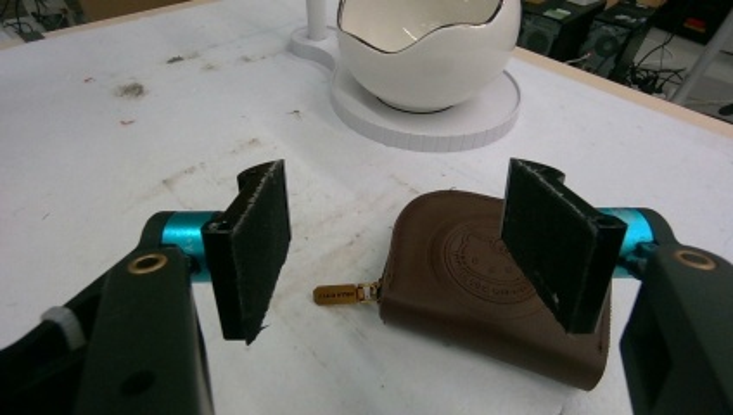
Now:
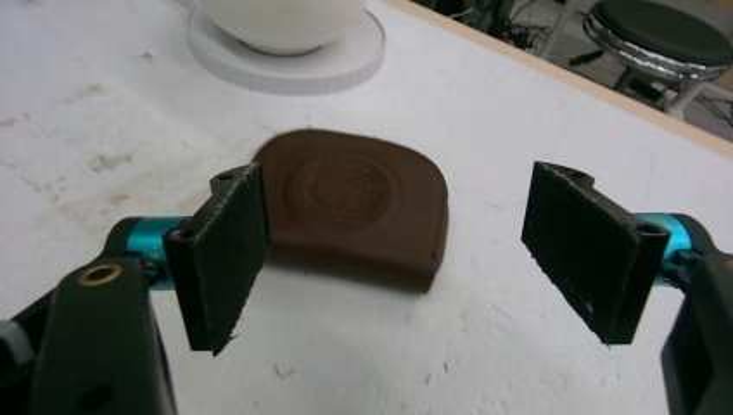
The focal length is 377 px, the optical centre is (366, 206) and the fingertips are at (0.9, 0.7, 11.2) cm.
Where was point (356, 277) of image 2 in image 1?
[505, 358]
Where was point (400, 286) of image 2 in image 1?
[557, 376]
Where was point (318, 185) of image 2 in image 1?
[466, 252]
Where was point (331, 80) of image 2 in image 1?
[466, 137]
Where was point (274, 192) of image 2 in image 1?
[419, 256]
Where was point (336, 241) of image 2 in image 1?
[486, 316]
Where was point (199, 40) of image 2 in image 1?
[341, 97]
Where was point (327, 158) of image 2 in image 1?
[472, 222]
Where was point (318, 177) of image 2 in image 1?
[465, 242]
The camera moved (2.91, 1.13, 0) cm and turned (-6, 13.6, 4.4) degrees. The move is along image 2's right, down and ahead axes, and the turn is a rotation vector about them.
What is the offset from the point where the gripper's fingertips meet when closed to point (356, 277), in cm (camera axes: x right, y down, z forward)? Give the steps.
In image 1: (505, 358)
Lens distortion: small
With the camera's turn undone = (505, 358) rotated by (6, -13.6, -4.4) degrees = (416, 300)
Shift in x = 416 - 356 = 60 px
Pixels from centre = 416 - 366 = 50 px
Depth = (focal length * move right - pixels from centre * move ahead) / shift = (377 * 2.91 - 50 * 0) / 60 = (1097.07 - 0) / 60 = 1097.07 / 60 = 18.3 cm
Right of the camera = (x - centre x) * depth / focal length = (356 - 366) * 18.3 / 377 = -0.5 cm
Down from the camera = (y - centre y) * depth / focal length = (277 - 206) * 18.3 / 377 = 3.4 cm
From the fingertips = (right, down, depth) - fingertips = (-0.5, 3.4, 18.3) - (0.9, 0.7, 11.2) = (-1.4, 2.7, 7.1) cm
If I closed now, would that point be between the fingertips? no
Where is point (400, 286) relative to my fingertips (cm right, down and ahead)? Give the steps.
In image 1: (557, 376)
Lens distortion: small
With the camera's turn undone = (557, 376) rotated by (6, -13.6, -4.4) degrees = (459, 308)
Shift in x = 459 - 400 = 59 px
Pixels from centre = 459 - 366 = 93 px
Depth = (focal length * move right - pixels from centre * move ahead) / shift = (377 * 2.91 - 93 * 0) / 59 = (1097.07 - 0) / 59 = 1097.07 / 59 = 18.6 cm
Right of the camera = (x - centre x) * depth / focal length = (400 - 366) * 18.6 / 377 = 1.7 cm
Down from the camera = (y - centre y) * depth / focal length = (286 - 206) * 18.6 / 377 = 3.9 cm
From the fingertips = (right, down, depth) - fingertips = (1.7, 3.9, 18.6) - (0.9, 0.7, 11.2) = (0.8, 3.2, 7.4) cm
If I closed now, would that point be between the fingertips? no
